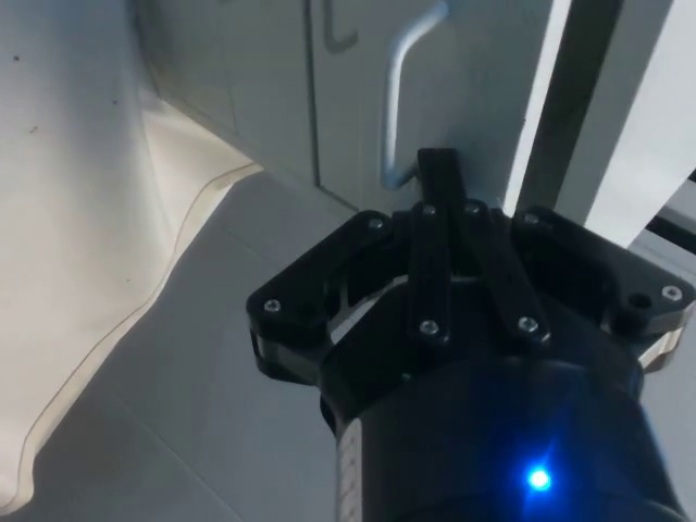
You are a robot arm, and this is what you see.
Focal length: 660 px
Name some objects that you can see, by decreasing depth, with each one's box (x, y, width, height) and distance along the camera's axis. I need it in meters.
- white fabric curtain: [0, 0, 254, 513]; 0.503 m
- grey cabinet: [134, 0, 180, 183]; 0.407 m

